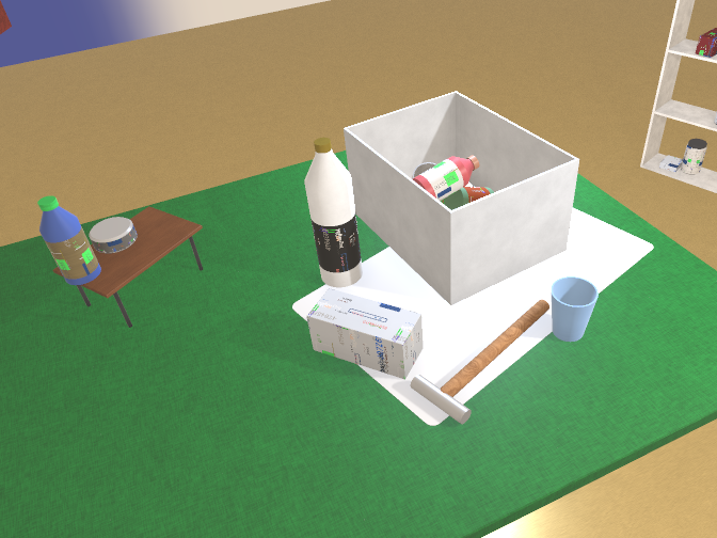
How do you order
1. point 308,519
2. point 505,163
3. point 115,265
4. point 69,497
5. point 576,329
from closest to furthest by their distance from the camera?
point 308,519 → point 69,497 → point 576,329 → point 115,265 → point 505,163

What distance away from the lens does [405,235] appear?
4.151 ft

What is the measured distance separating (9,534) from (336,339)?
0.563 meters

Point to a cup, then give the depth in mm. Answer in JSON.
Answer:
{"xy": [572, 316], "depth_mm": 1048}

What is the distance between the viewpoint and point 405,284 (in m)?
1.264

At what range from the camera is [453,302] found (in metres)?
1.201

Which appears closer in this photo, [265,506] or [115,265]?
[265,506]

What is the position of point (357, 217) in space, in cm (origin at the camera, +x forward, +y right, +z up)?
(146.7, 0.0, 12.3)

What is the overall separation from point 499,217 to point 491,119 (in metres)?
0.321

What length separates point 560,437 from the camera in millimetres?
951

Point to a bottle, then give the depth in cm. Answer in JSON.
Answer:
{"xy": [447, 176], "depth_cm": 125.9}

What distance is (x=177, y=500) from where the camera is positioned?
94.1 centimetres

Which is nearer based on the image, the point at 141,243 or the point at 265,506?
the point at 265,506

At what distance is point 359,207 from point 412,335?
0.477 m

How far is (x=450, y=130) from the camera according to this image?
4.887ft

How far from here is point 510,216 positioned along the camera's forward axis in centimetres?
114.6

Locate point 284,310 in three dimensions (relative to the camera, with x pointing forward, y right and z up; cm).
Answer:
(124.1, -14.7, -8.2)

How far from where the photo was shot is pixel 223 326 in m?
1.223

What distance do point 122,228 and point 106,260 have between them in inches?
2.80

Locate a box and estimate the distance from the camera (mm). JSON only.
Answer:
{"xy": [366, 332], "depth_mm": 1045}
